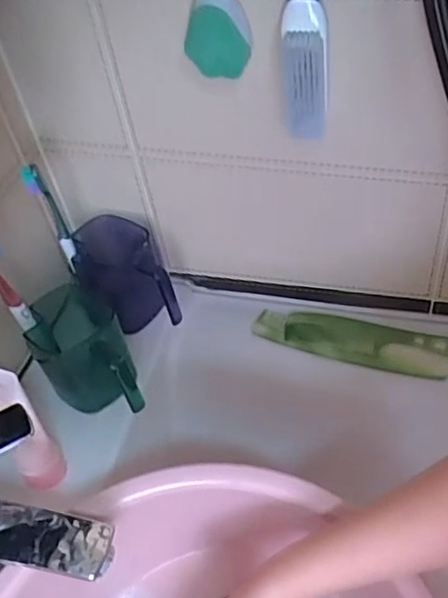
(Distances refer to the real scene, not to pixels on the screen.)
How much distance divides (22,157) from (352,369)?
1.253ft

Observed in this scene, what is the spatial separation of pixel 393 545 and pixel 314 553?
0.177 feet

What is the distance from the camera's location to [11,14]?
1.829 ft

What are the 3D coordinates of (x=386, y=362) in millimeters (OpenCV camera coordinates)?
(172, 67, 620)

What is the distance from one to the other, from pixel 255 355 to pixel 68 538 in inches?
12.13

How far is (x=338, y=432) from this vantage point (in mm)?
643

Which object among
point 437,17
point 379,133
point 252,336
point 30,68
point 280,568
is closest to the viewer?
point 280,568

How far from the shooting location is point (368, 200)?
0.579m

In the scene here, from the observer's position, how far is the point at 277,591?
0.388 m

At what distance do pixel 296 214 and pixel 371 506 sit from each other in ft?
1.075

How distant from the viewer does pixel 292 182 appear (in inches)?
23.34

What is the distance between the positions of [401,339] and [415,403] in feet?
0.242

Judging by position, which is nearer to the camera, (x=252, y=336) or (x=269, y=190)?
(x=269, y=190)

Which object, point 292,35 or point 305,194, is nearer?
point 292,35

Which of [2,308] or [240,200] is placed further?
[240,200]

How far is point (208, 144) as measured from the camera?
1.936ft

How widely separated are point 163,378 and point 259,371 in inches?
4.13

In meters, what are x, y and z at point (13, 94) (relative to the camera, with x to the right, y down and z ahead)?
(-0.185, -0.181, 0.608)

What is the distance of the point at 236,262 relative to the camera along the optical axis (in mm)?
687

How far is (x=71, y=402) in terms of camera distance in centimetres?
61.0

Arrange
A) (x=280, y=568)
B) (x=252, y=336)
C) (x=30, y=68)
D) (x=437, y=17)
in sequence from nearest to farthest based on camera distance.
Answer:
(x=280, y=568), (x=437, y=17), (x=30, y=68), (x=252, y=336)

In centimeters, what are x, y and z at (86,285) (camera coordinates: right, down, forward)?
(-13.5, -1.1, 64.8)

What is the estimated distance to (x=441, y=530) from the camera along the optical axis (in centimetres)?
35.5
